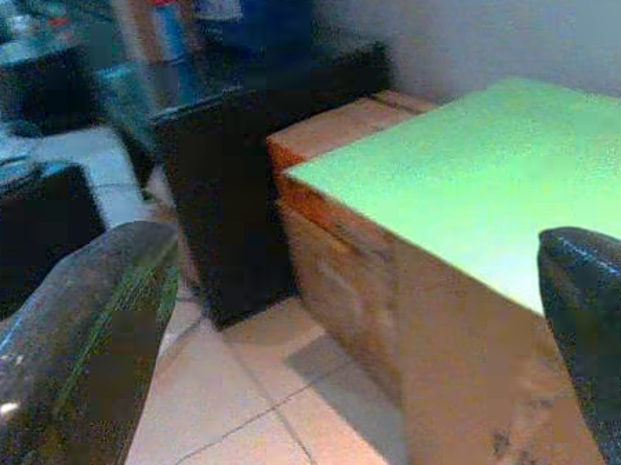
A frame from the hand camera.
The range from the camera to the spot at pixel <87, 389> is 3 in.
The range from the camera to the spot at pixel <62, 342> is 3 in.
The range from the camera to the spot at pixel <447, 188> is 24 in.
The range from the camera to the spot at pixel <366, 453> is 38 in.
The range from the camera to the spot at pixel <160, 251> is 4 in.
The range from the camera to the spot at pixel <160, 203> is 45 in.
